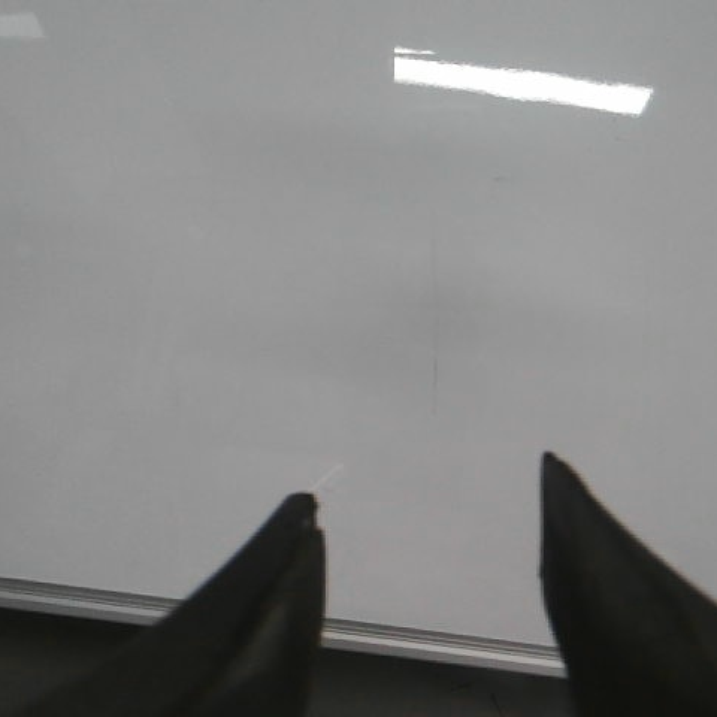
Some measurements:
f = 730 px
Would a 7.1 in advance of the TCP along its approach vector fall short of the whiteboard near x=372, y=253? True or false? true
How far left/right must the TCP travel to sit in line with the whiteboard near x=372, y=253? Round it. left: 1 in
